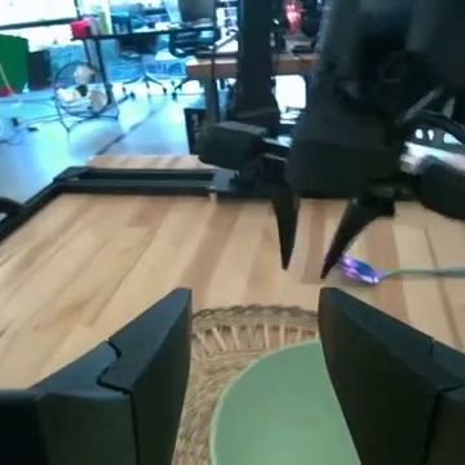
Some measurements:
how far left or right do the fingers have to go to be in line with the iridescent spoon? Right: 6 inches.
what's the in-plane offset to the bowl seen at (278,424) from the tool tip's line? Right: 1 inch; down: 7 inches.
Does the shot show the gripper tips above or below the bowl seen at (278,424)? The gripper tips appear above the bowl seen at (278,424) in the shot.
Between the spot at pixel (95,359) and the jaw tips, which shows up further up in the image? The jaw tips are further up in the image.
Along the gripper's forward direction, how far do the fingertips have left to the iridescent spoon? 15 inches.
